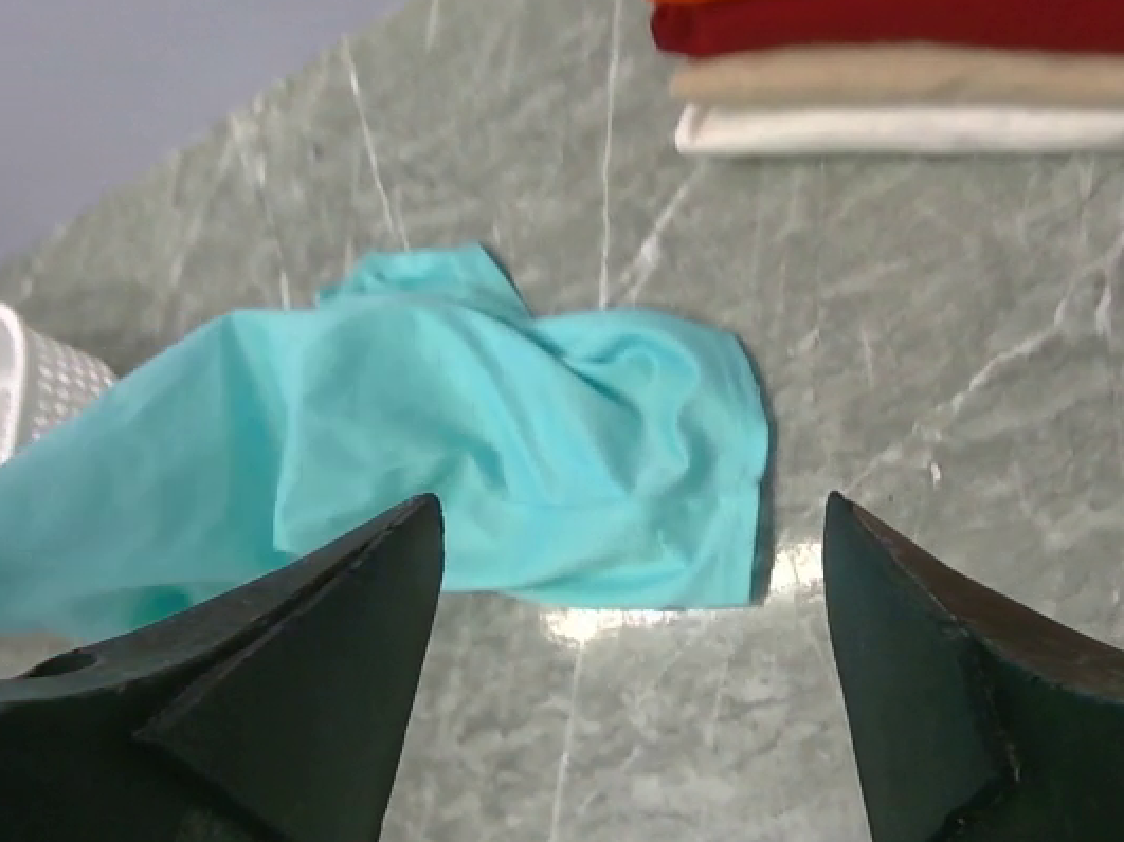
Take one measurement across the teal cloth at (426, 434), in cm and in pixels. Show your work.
Actual span ~ 35.7 cm
Edges: (17, 455), (765, 417)
Span in pixels = sqrt((765 - 17)**2 + (455 - 417)**2) = 749 px
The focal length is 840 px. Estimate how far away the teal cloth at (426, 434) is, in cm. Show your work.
Depth = focal length * actual span / span in pixels = 840 * 35.7 / 749 = 40.0 cm
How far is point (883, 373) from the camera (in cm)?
36.6
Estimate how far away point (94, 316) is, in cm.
67.7
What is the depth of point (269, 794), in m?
0.084
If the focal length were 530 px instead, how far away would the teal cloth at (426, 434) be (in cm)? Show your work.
Depth = focal length * actual span / span in pixels = 530 * 35.7 / 749 = 25.3 cm
